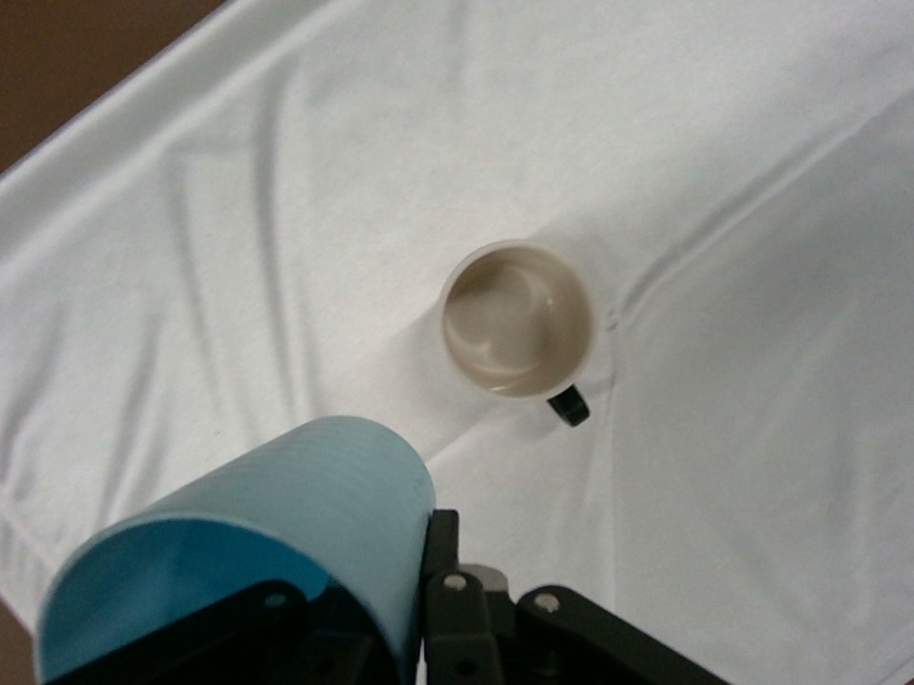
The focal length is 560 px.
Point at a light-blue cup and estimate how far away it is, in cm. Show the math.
Position in the image: (332, 500)
Edges: (79, 549), (422, 549)
Size in pixels = 422 - 79 = 343 px
Real size ≈ 7.5 cm
Depth = focal length * real size / size in pixels = 560 * 7.5 / 343 = 12.2 cm
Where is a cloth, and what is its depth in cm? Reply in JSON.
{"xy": [230, 249], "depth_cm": 39.4}
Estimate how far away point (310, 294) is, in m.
0.398
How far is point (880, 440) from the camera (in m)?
0.417
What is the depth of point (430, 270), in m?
0.399
